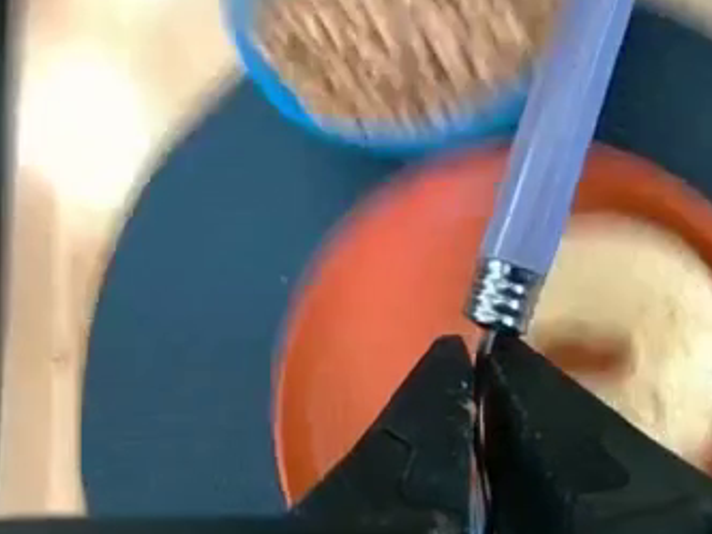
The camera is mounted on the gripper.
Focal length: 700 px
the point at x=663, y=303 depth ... 9.3 in
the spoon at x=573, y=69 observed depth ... 4.1 in
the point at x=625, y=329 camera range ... 9.5 in
